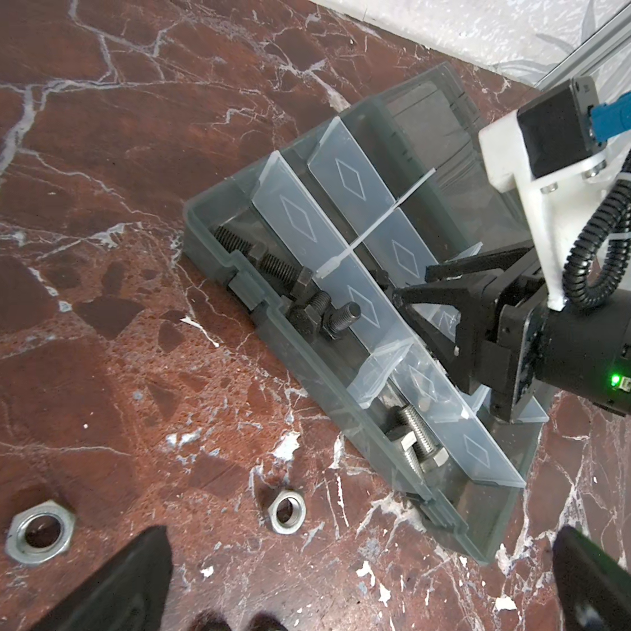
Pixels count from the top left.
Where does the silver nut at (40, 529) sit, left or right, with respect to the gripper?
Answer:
Left
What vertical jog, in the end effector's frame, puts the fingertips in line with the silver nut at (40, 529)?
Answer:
Down by 72 mm
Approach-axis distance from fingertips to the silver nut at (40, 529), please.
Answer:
64 mm
